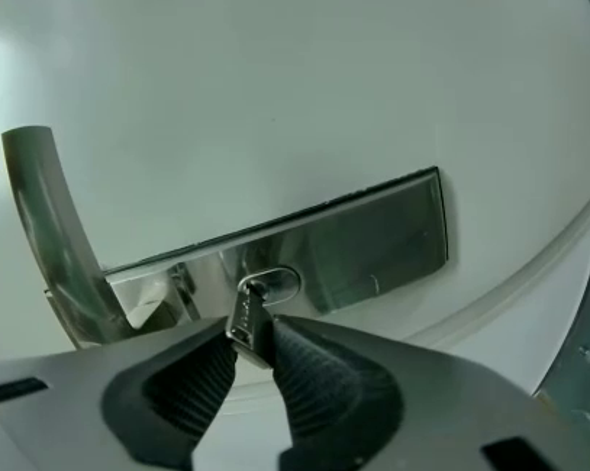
Operator: What's the distance from my viewpoint to pixel (151, 149)? (in cm) A rough figure will do. Return JSON.
Robot: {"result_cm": 12}
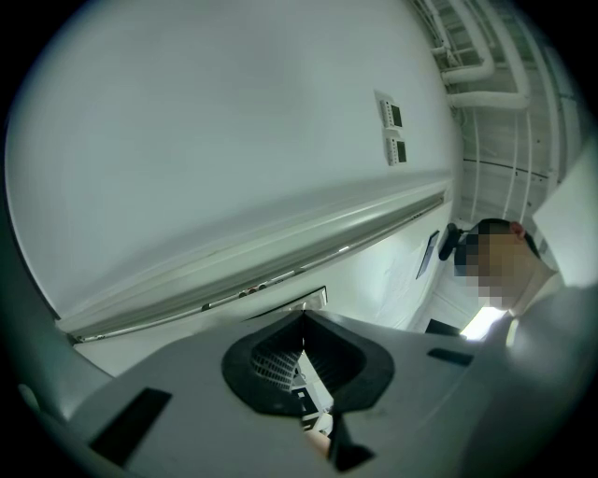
Operator: What's the distance from my viewpoint to pixel (386, 211)? (in cm) A rough figure will do. Return JSON.
Robot: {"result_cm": 37}
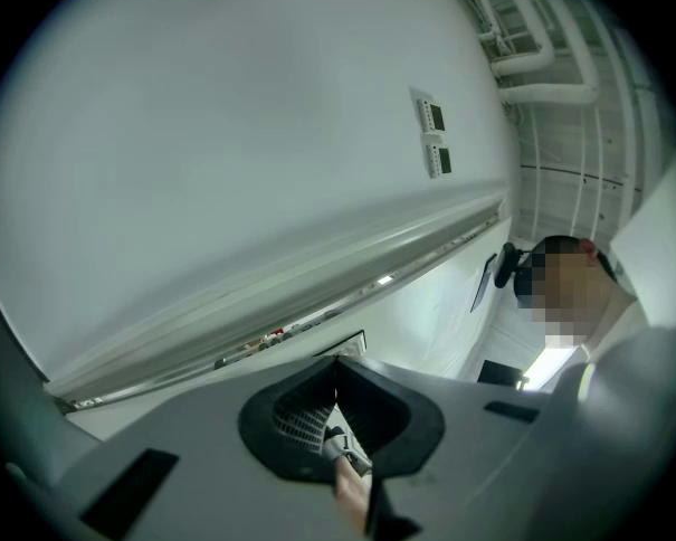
Operator: What's the distance from my viewpoint to pixel (352, 322)? (in cm) A rough figure will do. Return JSON.
Robot: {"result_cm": 34}
